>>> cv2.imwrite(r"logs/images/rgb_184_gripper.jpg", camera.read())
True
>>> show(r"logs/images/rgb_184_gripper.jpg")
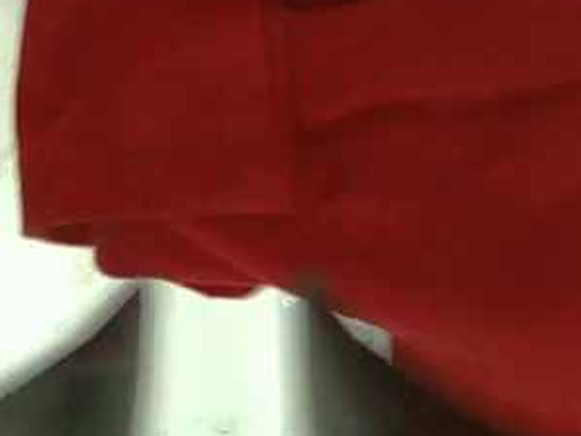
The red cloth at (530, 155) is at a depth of 0.224 metres.
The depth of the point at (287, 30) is 0.229 metres.
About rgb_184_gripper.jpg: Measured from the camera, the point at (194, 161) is 0.225 metres away.
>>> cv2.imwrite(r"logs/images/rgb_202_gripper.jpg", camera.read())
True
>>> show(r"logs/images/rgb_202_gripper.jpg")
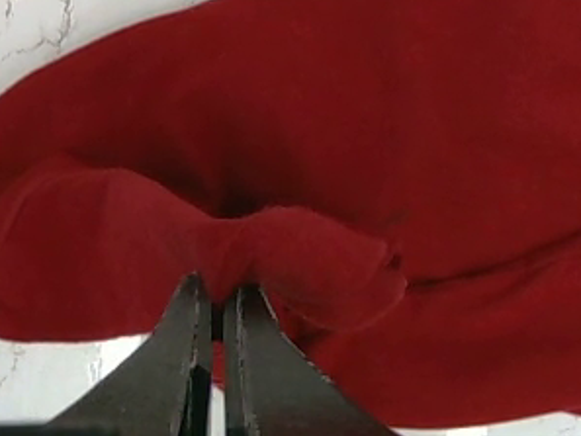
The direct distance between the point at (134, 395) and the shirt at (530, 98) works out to 0.274 metres.
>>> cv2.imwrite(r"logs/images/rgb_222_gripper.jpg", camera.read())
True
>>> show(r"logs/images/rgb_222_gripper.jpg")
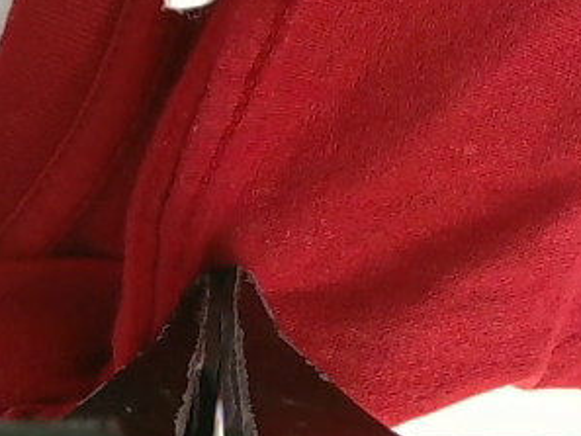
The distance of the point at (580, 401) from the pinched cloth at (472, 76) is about 0.129 metres.
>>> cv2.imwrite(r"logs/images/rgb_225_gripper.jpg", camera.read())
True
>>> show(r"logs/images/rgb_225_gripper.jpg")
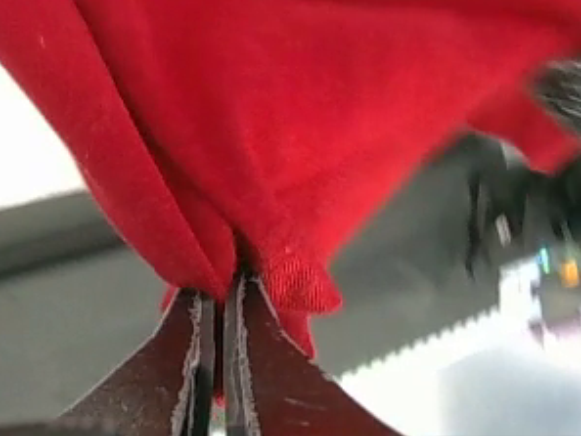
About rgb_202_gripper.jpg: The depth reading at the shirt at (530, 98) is 0.325 metres.
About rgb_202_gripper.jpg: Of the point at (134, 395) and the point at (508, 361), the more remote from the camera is the point at (508, 361).
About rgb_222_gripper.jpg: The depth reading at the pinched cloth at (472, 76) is 0.144 metres.
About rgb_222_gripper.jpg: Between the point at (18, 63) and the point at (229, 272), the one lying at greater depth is the point at (229, 272).
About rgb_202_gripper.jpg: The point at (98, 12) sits 0.330 metres from the camera.
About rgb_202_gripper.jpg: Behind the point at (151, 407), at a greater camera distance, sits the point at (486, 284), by 0.245 metres.
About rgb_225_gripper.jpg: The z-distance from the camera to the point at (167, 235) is 0.141 metres.
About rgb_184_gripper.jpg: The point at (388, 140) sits 0.230 metres from the camera.
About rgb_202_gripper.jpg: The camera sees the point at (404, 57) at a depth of 0.315 metres.
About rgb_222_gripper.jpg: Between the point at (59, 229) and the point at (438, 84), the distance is 0.072 metres.
